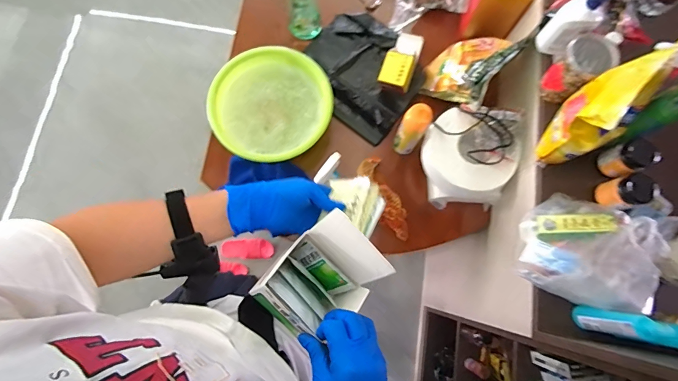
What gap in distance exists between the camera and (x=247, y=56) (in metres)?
1.068

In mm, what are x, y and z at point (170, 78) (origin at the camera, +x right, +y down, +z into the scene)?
(-937, -626, 2111)

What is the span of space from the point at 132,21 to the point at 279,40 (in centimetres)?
147.1

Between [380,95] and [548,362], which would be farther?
[380,95]

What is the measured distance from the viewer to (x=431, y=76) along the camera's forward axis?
1.091 metres

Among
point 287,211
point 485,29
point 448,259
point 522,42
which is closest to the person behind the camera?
point 287,211

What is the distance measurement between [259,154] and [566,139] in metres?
0.730

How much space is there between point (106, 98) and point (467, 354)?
6.773 ft

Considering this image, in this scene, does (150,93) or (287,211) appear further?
(150,93)

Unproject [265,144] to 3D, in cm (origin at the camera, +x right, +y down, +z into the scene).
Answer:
(-20.1, -12.5, 104.1)

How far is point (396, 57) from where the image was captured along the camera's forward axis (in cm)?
105.8

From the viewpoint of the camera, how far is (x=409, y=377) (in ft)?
5.073

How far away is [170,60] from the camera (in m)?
2.079

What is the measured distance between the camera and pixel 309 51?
3.916ft

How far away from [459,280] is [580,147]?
0.664 metres

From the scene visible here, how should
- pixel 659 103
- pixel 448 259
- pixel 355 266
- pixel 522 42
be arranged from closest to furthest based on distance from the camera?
pixel 355 266
pixel 659 103
pixel 522 42
pixel 448 259

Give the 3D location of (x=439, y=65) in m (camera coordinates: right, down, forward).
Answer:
(0.290, -0.361, 1.097)

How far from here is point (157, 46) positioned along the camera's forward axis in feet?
6.750

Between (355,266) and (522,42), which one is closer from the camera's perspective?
(355,266)

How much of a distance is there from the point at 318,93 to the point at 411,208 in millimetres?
417

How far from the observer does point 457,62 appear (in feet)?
3.495

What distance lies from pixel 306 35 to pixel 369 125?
0.347 metres

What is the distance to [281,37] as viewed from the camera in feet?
4.129
